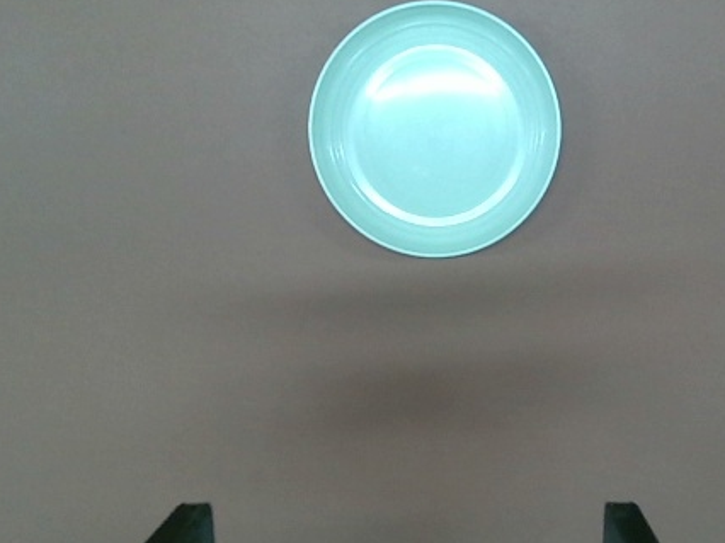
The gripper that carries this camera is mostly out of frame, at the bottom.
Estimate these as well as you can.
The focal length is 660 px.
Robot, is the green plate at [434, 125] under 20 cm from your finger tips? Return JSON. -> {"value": false}
